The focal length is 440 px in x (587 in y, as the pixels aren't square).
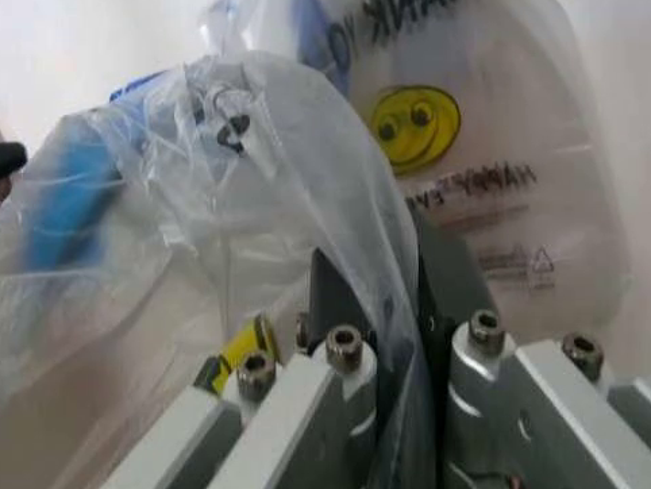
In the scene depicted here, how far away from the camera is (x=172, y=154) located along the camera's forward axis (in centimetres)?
16.0

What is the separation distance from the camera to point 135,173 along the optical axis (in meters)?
0.17

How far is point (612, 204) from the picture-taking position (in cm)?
34.0

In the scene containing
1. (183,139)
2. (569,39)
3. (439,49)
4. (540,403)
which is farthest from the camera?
(439,49)

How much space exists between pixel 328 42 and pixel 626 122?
0.24 m

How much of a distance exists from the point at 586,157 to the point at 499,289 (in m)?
0.13

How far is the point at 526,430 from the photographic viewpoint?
81 mm

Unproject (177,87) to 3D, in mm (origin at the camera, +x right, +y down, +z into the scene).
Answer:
(-53, -42, 156)

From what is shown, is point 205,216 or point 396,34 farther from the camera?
point 396,34

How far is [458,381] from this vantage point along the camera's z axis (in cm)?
9.4

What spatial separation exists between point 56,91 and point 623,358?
31.82 inches

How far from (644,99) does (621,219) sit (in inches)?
2.99

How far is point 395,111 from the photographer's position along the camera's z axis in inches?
16.51

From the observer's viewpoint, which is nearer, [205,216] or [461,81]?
[205,216]

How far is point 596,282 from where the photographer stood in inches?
14.37

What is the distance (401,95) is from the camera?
16.16 inches

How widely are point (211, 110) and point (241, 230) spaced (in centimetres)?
3.2

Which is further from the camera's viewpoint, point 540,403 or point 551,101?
point 551,101

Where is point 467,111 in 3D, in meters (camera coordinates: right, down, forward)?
(0.127, -0.089, 0.384)

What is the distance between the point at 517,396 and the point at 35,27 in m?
0.80

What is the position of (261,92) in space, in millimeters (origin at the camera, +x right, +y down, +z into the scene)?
(-20, -35, 135)

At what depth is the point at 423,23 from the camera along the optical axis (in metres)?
0.38

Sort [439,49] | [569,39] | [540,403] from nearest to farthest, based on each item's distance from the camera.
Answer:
[540,403]
[569,39]
[439,49]
